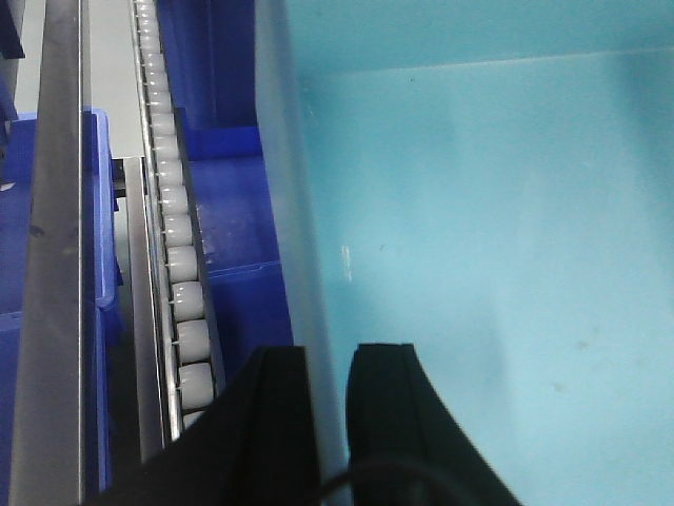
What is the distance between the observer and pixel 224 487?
0.216ft

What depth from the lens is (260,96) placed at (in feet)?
0.681

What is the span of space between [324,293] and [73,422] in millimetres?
184

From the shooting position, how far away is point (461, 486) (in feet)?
0.231

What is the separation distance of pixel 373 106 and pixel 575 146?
0.089 metres

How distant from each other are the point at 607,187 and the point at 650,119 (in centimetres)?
3.9

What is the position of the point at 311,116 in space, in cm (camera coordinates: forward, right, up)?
(24.4, -0.6, 5.4)

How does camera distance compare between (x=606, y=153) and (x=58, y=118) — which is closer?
(x=606, y=153)

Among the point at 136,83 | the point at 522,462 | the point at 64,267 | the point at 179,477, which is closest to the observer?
the point at 179,477

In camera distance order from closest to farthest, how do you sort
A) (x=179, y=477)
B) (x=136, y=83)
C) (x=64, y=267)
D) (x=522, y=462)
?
(x=179, y=477) → (x=522, y=462) → (x=64, y=267) → (x=136, y=83)

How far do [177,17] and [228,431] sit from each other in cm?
45.0

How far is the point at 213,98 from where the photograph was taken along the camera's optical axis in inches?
19.20

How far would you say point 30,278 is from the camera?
0.360m

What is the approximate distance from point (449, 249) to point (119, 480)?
0.178 m

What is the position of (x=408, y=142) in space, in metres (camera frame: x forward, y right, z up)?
(0.228, 0.037, 0.039)

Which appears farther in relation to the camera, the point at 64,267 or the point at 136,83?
the point at 136,83

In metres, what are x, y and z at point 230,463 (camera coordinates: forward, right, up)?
(0.071, -0.013, -0.032)

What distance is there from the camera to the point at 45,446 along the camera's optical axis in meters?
0.296

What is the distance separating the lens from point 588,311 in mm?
218

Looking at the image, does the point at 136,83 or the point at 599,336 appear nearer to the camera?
the point at 599,336

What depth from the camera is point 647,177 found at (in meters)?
0.227

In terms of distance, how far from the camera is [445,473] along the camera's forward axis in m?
0.073

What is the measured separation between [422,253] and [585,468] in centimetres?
10.4
